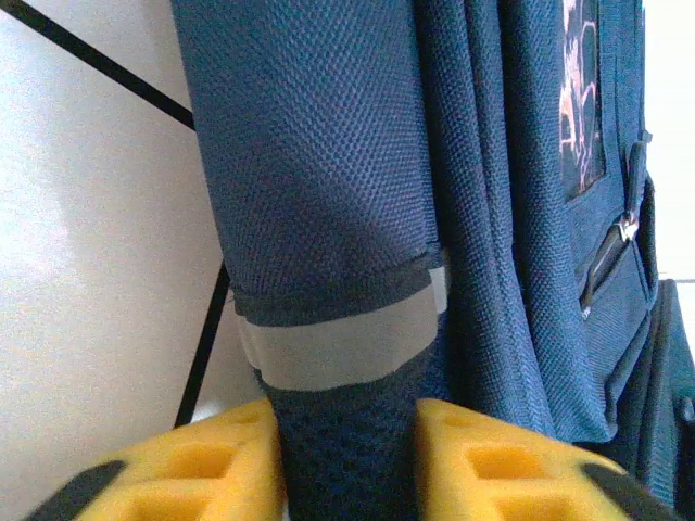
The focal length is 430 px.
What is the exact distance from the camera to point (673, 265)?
0.599 m

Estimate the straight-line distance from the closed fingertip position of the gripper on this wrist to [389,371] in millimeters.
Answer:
27

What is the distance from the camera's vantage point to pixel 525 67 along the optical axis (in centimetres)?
10.4

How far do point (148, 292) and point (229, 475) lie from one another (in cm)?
4.8

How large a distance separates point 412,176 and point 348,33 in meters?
0.025

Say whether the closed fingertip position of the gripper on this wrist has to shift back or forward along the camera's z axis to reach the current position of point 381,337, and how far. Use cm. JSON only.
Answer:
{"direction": "back", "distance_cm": 2.3}

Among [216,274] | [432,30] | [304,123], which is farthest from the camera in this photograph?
[216,274]

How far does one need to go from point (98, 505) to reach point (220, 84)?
0.199 ft

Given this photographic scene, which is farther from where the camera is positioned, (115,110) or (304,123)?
(115,110)

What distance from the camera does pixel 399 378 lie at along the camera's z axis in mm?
74

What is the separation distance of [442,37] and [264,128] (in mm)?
46

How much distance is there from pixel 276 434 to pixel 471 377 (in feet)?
0.168

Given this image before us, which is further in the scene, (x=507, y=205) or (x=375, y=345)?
(x=507, y=205)

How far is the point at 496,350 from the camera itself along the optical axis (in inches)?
3.93

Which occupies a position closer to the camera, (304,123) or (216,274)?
(304,123)

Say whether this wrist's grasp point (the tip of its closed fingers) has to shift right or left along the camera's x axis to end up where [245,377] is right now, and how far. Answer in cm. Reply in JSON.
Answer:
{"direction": "left", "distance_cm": 2.7}

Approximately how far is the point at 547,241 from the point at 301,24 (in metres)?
0.085

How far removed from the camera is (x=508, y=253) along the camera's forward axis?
0.341ft

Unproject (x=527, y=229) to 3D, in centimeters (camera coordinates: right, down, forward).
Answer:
(4.8, -0.9, 11.3)

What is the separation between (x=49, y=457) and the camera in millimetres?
78

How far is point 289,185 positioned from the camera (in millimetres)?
65

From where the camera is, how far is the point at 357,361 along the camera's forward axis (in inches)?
2.76

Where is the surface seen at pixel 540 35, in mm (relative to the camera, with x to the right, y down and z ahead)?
(48, -56, 105)

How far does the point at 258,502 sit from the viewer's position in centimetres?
5.9

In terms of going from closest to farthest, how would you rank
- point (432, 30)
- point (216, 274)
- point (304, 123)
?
point (304, 123)
point (432, 30)
point (216, 274)

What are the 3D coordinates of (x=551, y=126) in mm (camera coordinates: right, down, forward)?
(53, -35, 110)

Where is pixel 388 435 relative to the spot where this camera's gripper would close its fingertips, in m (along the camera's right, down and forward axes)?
(0.006, -0.004, -0.019)
